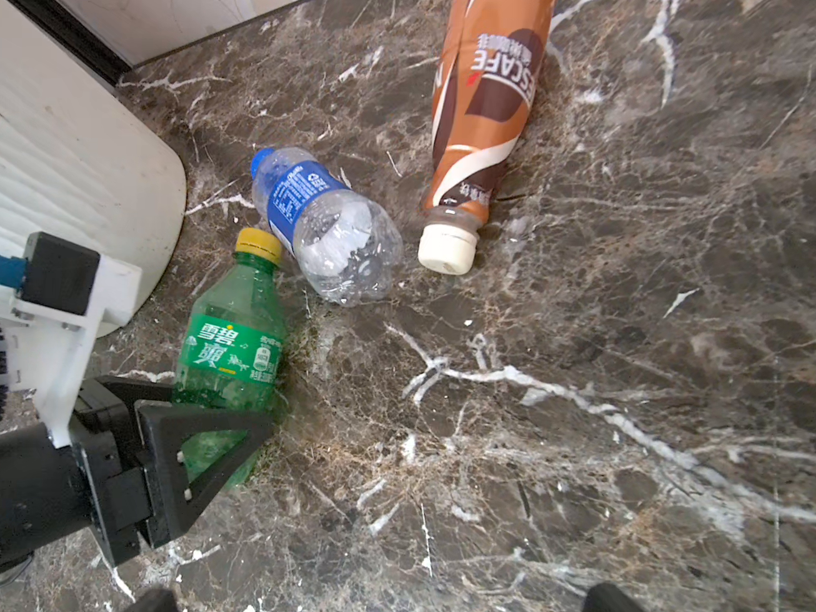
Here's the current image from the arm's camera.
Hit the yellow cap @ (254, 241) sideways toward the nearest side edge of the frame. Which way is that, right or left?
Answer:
left
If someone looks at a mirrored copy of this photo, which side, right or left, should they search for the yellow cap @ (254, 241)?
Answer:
right
